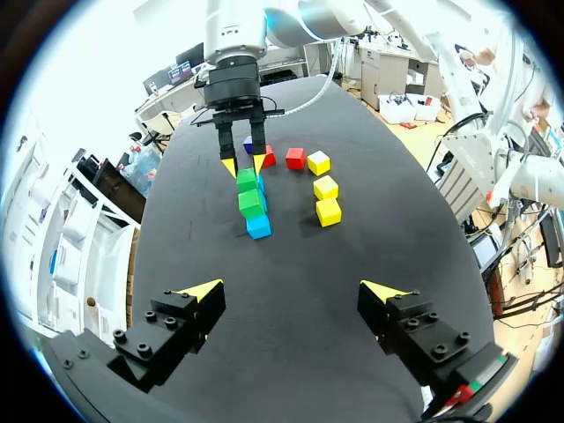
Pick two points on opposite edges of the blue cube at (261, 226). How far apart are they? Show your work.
True size ≈ 3.3 cm
Edges: (248, 230), (269, 224)
Size in pixels = √((269 - 248)² + (230 - 224)²) = 22 px
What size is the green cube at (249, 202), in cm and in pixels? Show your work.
True size ≈ 4.1 cm
Edges: (246, 191), (254, 217)
Size in pixels = √((254 - 246)² + (217 - 191)²) = 27 px
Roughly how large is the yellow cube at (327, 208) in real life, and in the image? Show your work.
True size ≈ 3.8 cm
Edges: (325, 199), (332, 224)
Size in pixels = √((332 - 325)² + (224 - 199)²) = 26 px
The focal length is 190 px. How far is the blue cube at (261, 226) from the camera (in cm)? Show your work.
Depth = focal length · true size / size in pixels = 190 · 3.3 / 22 = 28.5 cm
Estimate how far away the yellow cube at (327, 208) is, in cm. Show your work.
Depth = focal length · true size / size in pixels = 190 · 3.8 / 26 = 27.8 cm
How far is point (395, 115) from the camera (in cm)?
149.0
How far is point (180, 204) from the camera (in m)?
0.37
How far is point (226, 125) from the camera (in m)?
0.25
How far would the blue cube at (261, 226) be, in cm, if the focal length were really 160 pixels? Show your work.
Depth = focal length · true size / size in pixels = 160 · 3.3 / 22 = 24.0 cm
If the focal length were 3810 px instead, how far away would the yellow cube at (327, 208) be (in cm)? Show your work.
Depth = focal length · true size / size in pixels = 3810 · 3.8 / 26 = 556.8 cm
